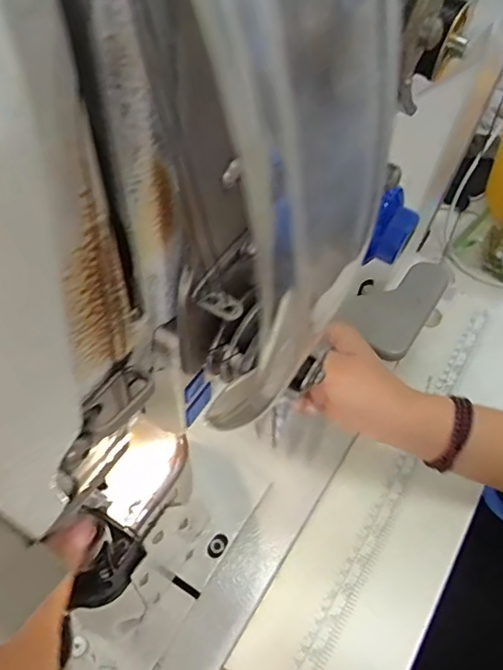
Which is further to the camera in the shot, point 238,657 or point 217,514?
point 217,514

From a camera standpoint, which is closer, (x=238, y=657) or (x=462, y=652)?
(x=238, y=657)

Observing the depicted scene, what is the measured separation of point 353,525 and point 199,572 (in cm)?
12.3

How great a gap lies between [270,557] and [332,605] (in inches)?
2.21

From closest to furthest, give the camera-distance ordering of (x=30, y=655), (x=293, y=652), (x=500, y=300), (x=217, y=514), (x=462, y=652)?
(x=30, y=655)
(x=293, y=652)
(x=217, y=514)
(x=462, y=652)
(x=500, y=300)

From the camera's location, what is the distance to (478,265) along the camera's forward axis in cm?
56.9

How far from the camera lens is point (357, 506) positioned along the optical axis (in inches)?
16.91

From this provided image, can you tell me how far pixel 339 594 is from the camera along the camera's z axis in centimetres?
39.0

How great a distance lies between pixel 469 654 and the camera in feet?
1.509

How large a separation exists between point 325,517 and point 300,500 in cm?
2.3

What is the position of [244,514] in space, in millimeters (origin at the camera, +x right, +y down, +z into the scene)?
(-5, 140, 420)

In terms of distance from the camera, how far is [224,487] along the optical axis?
1.400 feet

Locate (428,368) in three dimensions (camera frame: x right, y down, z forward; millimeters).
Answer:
(166, 32, 501)

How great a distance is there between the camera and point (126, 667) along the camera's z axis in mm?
360

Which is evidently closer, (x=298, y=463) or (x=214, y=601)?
(x=214, y=601)

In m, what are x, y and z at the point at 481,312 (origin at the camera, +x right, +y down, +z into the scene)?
(0.228, -0.021, 0.532)

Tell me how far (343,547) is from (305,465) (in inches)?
2.70

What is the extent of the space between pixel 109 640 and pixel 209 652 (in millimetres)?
69

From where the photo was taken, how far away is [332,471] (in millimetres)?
435

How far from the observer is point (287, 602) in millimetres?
391

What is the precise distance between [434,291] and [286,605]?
26.6cm

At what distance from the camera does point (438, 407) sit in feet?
1.219

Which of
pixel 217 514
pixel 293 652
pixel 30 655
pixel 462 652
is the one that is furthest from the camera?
pixel 462 652
